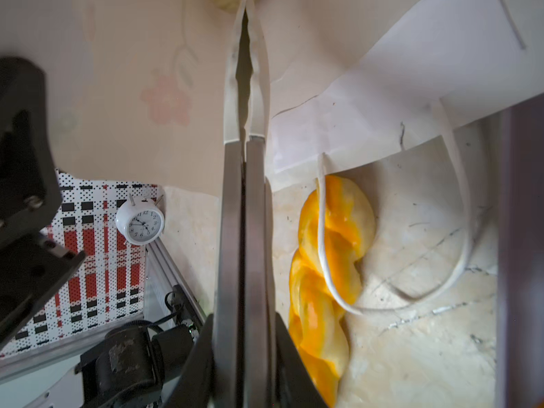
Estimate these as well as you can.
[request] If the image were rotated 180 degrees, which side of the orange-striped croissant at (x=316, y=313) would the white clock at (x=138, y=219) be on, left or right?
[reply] right
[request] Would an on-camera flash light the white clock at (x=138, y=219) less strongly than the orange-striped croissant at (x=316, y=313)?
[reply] yes
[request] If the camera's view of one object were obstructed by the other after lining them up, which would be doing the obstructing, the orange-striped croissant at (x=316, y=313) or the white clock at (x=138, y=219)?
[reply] the orange-striped croissant
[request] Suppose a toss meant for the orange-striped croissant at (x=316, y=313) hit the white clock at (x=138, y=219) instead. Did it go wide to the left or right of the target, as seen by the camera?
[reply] left
